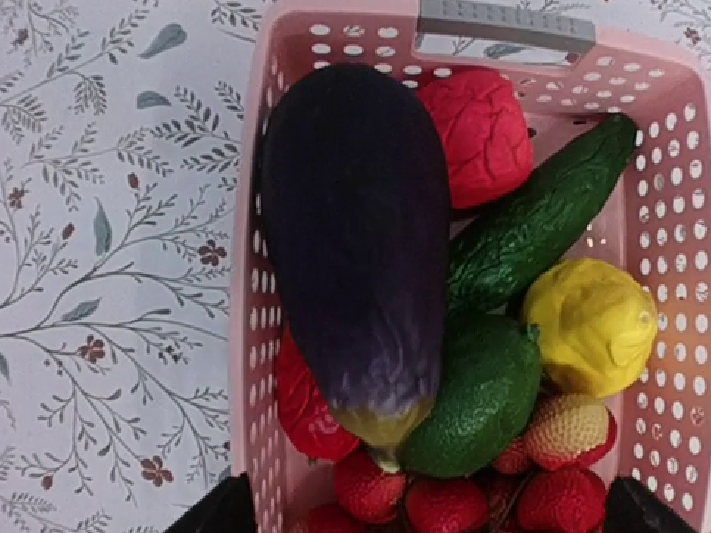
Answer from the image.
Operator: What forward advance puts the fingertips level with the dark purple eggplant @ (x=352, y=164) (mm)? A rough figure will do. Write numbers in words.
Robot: Ninety-six millimetres.
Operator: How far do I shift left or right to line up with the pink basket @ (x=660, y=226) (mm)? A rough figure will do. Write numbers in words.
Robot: One hundred twenty-two millimetres right.
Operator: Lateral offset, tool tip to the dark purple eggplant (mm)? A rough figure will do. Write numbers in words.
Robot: Twenty-five millimetres left.
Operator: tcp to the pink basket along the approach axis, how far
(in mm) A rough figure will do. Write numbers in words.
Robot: One hundred sixty-six millimetres.
